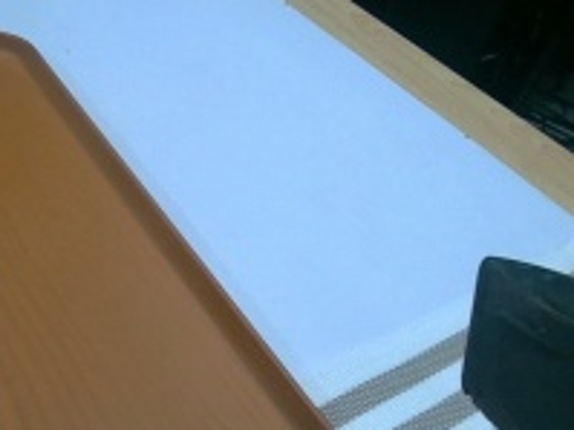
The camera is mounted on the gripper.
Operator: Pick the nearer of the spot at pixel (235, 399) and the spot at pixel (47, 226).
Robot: the spot at pixel (235, 399)
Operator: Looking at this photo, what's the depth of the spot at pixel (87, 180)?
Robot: 32.6 cm
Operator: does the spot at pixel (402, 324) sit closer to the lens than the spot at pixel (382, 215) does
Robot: yes
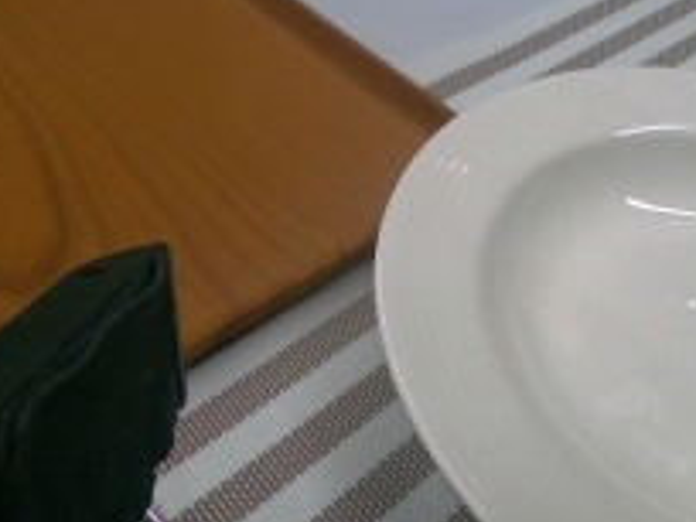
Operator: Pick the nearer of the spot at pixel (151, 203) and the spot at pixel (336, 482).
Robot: the spot at pixel (336, 482)
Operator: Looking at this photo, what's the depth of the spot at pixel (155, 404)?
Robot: 8.6 cm
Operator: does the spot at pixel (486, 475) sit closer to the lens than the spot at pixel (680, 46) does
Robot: yes
